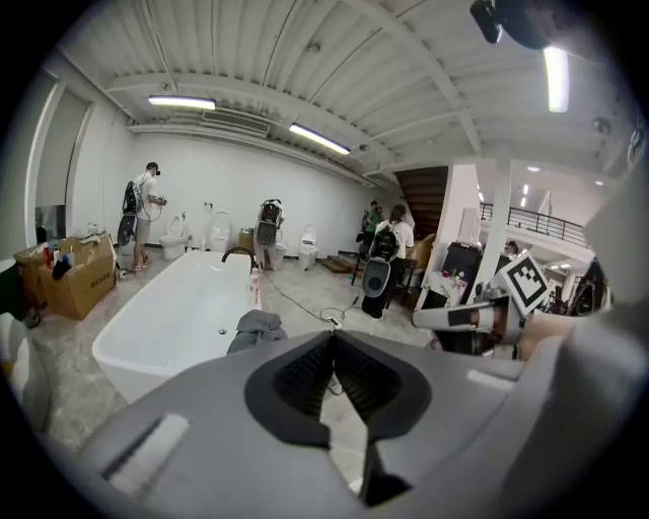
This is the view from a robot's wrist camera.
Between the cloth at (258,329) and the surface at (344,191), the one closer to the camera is the cloth at (258,329).
